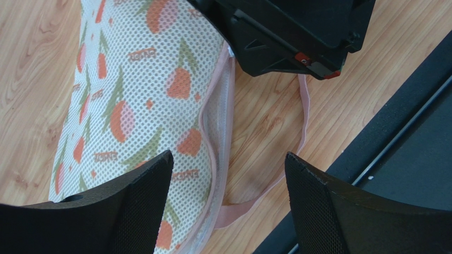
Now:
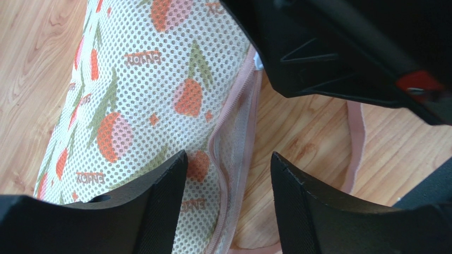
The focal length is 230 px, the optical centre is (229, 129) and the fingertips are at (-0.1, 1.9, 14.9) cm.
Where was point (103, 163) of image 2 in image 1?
[115, 143]
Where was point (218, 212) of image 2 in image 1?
[211, 180]
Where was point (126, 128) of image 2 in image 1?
[130, 113]
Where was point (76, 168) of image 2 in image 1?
[93, 150]
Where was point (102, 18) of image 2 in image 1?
[105, 27]
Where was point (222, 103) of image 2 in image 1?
[207, 85]
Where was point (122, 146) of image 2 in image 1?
[128, 128]
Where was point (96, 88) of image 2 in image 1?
[106, 84]
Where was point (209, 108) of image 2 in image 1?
[197, 90]
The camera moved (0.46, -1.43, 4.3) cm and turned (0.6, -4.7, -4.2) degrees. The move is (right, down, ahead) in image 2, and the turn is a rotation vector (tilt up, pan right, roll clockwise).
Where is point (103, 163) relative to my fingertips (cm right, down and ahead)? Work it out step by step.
In image 1: (115, 143)
Lens distortion: small
With the camera's turn undone = (115, 143) rotated by (-0.6, 4.7, 4.2) degrees = (137, 137)
Shift in x = 137 − 103 = 34 px
Pixels from centre = 137 − 229 = -92 px
Depth = (focal length × move right − pixels from centre × move ahead) ÷ shift = (230 × 0.46 − (-92) × 4.3) ÷ 34 = (105.8 − (-395.6)) ÷ 34 = 501.4 ÷ 34 = 14.7 cm
Right of the camera = (x − centre x) × depth ÷ focal length = (103 − 229) × 14.7 ÷ 230 = -8.1 cm
Down from the camera = (y − centre y) × depth ÷ focal length = (163 − 129) × 14.7 ÷ 230 = 2.2 cm
From the fingertips = (right, down, depth) − fingertips = (-8.1, 2.2, 14.7) − (-0.1, 1.9, 14.9) = (-8.0, 0.3, -0.2) cm
Between the fingers? no
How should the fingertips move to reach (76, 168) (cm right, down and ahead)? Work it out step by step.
In image 1: (93, 150)
Lens distortion: small
With the camera's turn undone = (93, 150) rotated by (-0.6, 4.7, 4.2) degrees = (116, 143)
Shift in x = 116 − 76 = 40 px
Pixels from centre = 116 − 229 = -113 px
Depth = (focal length × move right − pixels from centre × move ahead) ÷ shift = (230 × 0.46 − (-113) × 4.3) ÷ 40 = (105.8 − (-485.9)) ÷ 40 = 591.7 ÷ 40 = 14.8 cm
Right of the camera ≈ -10.0 cm
Down from the camera ≈ 2.6 cm
From the fingertips = (right, down, depth) − fingertips = (-10.0, 2.6, 14.8) − (-0.1, 1.9, 14.9) = (-9.9, 0.7, -0.1) cm
Between the fingers? no
